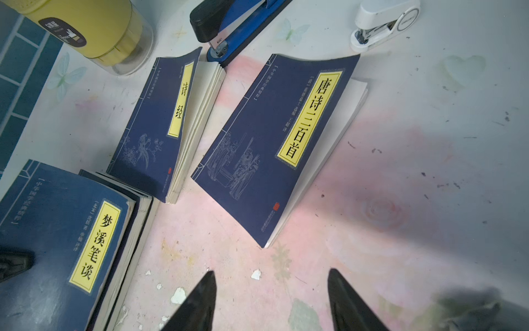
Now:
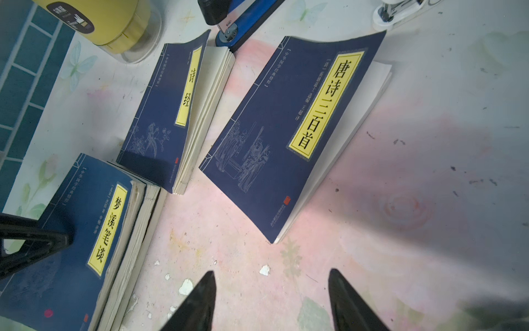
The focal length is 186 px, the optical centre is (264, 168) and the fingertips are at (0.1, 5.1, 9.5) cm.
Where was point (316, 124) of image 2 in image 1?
[301, 135]
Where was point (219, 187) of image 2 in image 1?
[211, 196]
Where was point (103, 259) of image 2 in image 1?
[92, 276]
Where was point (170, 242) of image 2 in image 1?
[161, 251]
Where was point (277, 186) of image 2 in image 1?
[267, 193]
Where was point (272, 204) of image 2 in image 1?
[262, 211]
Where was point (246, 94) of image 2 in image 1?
[237, 107]
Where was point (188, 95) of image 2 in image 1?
[181, 107]
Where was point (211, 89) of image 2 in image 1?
[202, 101]
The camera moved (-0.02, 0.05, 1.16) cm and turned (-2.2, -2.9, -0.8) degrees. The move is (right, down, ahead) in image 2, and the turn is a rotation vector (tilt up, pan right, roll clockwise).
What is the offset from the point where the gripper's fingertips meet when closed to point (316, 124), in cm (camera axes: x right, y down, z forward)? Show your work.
Match in image 1: (301, 135)
Lens distortion: small
Without the rotation = (301, 135) rotated by (2.2, 2.9, 0.8) degrees = (312, 128)
Parallax in x = 312 − 316 = -4 px, too small to triangulate
Depth by eye ≈ 18.3 cm
Right of the camera ≈ 5.1 cm
Down from the camera ≈ -4.0 cm
Offset = (right, down, depth) − fingertips = (5.1, -4.0, 18.3) − (0.1, 5.1, 9.5) = (5.0, -9.1, 8.8) cm
Is that point where the fingertips would close? no
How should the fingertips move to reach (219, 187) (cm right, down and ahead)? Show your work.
Match in image 1: (211, 196)
Lens distortion: small
Without the rotation = (211, 196) rotated by (2.2, 2.9, 0.8) degrees = (221, 188)
Parallax in x = 221 − 219 = 2 px, too small to triangulate
Depth by eye ≈ 21.8 cm
Right of the camera = (x − centre x) × depth / focal length = (219 − 264) × 21.8 / 186 = -5.3 cm
Down from the camera = (y − centre y) × depth / focal length = (187 − 168) × 21.8 / 186 = 2.2 cm
Offset = (right, down, depth) − fingertips = (-5.3, 2.2, 21.8) − (0.1, 5.1, 9.5) = (-5.4, -2.9, 12.3) cm
Is that point where the fingertips would close? no
